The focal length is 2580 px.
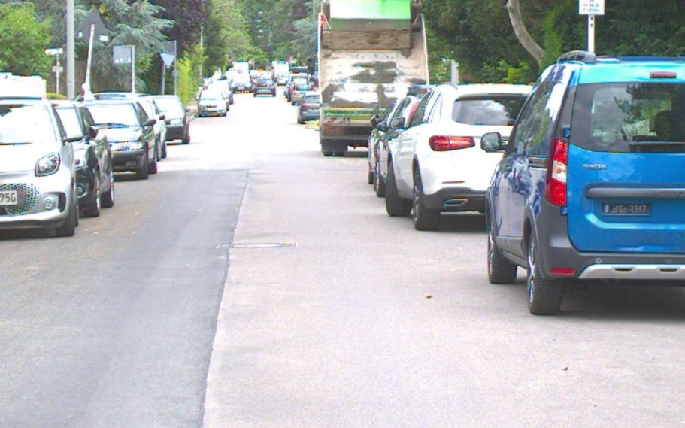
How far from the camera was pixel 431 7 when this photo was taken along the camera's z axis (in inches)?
2359

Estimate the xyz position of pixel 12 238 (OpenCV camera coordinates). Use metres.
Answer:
(-3.65, 0.27, 28.49)

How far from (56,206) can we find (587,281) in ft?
37.9

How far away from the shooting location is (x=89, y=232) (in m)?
28.1

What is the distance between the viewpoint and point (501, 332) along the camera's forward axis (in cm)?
1672

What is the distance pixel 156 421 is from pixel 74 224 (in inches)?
632

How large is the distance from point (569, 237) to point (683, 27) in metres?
25.7

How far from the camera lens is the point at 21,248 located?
27.0 m

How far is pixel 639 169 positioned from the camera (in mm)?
17272

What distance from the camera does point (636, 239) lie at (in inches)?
681

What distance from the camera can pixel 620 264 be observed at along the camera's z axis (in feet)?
56.8

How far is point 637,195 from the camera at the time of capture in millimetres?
17258

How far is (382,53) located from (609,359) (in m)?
44.8

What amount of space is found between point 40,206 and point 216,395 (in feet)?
48.6

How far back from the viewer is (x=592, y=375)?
1444 cm

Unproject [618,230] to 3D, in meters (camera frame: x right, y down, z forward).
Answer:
(1.85, 0.11, 17.26)

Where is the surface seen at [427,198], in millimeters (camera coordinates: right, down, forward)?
(1012, -189, 30784)
